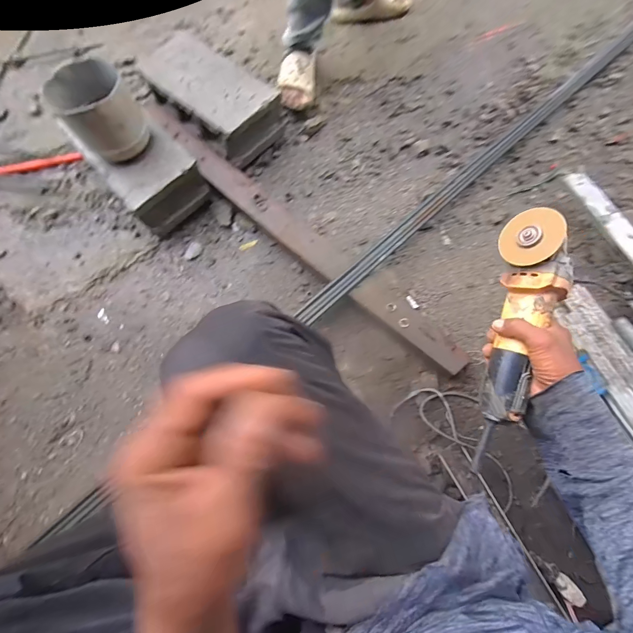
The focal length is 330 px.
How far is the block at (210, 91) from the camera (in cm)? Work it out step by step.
Edge pixels: (162, 44), (273, 144)
Actual size ≈ 41.3 cm
Apparent size = √((273 − 162)² + (144 − 44)²) = 149 px
Distance = focal length × actual size / apparent size = 330 × 41.3 / 149 = 91.5 cm
